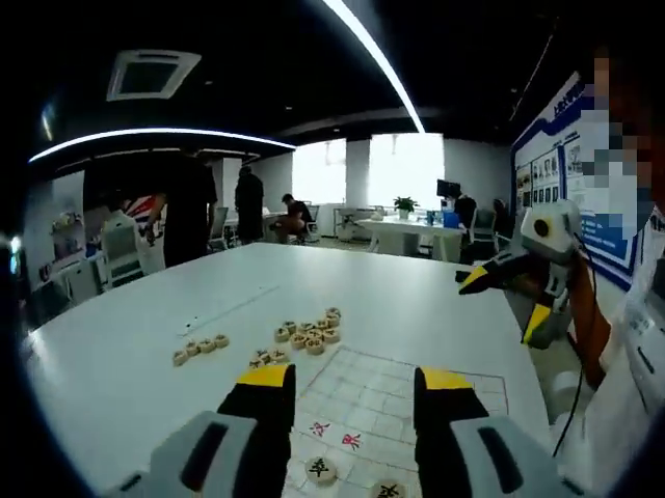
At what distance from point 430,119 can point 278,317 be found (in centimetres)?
462.4

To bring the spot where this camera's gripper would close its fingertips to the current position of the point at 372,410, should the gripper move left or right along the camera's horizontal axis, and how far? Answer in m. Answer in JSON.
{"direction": "right", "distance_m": 0.029}

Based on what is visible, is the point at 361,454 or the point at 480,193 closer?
the point at 361,454

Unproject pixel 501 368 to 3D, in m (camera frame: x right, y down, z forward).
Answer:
(0.223, 0.147, 0.238)

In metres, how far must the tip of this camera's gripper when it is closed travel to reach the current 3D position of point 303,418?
0.138

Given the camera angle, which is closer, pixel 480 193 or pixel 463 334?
pixel 463 334

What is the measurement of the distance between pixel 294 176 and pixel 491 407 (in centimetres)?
612.3

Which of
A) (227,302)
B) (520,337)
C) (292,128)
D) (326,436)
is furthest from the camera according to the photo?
(292,128)

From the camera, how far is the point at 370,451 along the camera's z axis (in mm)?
153

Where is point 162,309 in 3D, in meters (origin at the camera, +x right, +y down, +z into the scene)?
(-0.457, 0.101, 0.387)

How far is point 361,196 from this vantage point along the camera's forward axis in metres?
4.842

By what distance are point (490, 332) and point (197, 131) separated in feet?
15.422

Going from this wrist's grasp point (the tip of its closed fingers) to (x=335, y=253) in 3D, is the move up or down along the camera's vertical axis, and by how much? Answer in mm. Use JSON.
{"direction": "up", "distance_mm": 111}

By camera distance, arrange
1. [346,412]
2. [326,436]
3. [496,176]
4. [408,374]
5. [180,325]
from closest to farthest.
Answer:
[326,436]
[346,412]
[408,374]
[180,325]
[496,176]

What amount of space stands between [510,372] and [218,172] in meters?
6.900

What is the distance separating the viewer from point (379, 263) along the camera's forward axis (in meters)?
0.761

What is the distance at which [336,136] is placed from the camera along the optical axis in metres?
4.687

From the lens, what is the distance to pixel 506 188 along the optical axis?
3396mm

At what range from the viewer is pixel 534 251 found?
21.7 centimetres

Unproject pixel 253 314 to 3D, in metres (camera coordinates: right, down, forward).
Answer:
(-0.193, 0.094, 0.408)

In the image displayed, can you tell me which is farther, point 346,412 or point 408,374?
point 408,374

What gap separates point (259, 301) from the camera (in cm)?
47.0

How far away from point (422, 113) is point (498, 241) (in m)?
2.561

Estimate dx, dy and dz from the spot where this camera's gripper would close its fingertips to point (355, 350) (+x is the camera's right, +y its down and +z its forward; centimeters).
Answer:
(1.4, 7.3, 19.1)

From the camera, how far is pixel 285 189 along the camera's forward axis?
5.607 m

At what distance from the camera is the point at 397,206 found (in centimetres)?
312.6

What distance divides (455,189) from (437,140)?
1167 millimetres
